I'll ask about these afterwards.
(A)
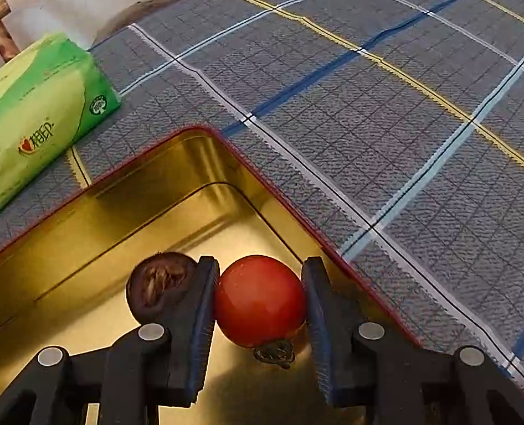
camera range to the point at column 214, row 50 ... 25.5 cm.
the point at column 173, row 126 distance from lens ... 21.6 cm.
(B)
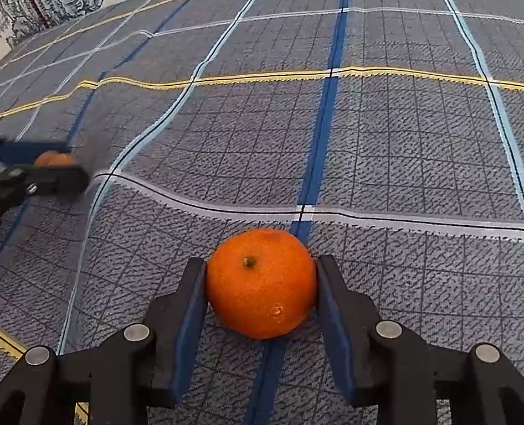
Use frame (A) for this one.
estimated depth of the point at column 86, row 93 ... 20.1 cm.
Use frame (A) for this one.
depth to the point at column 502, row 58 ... 21.8 cm.
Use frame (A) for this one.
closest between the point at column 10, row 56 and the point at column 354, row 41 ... The point at column 354, row 41.
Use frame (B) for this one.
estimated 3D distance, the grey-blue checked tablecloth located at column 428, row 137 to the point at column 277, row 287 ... 11.3 cm.
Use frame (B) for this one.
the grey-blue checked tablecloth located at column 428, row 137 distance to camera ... 15.5 cm.
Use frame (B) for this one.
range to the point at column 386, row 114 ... 17.1 cm.
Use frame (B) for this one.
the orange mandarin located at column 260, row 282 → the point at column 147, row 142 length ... 13.9 cm.
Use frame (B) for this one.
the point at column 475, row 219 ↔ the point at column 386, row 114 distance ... 7.7 cm.
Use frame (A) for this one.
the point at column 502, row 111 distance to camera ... 19.0 cm.
